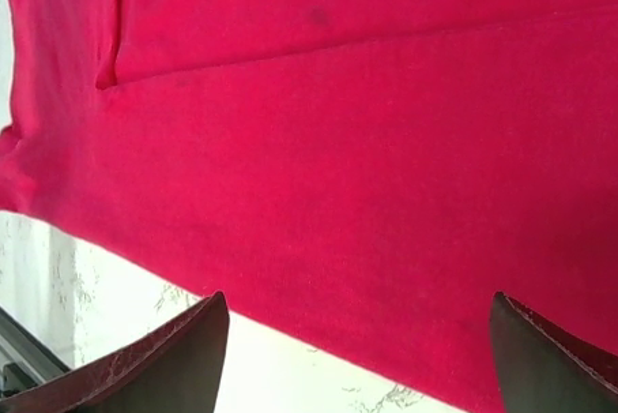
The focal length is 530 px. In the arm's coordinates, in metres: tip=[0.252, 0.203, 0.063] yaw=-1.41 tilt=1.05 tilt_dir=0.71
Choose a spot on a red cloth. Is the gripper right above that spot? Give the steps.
Red cloth: pixel (362, 121)
Where the gripper would land: (454, 291)
Error right in the image: about -0.040 m
Error up in the image: about 0.063 m
Image right, in the arm's axes = (cos(yaw), sin(yaw)) = (cos(-1.41), sin(-1.41)) = (0.160, -0.987)
Image up, in the arm's axes = (-sin(yaw), cos(yaw)) = (0.987, 0.160)
Move = error right * image right + error up * image up = -0.040 * (0.160, -0.987) + 0.063 * (0.987, 0.160) = (0.056, 0.050) m
Goal = tip + move = (0.252, 0.203) + (0.056, 0.050) = (0.308, 0.253) m
Length of the move = sqrt(0.056^2 + 0.050^2) = 0.075 m
Lined up (within 0.02 m)? 0.075 >= 0.02, so no
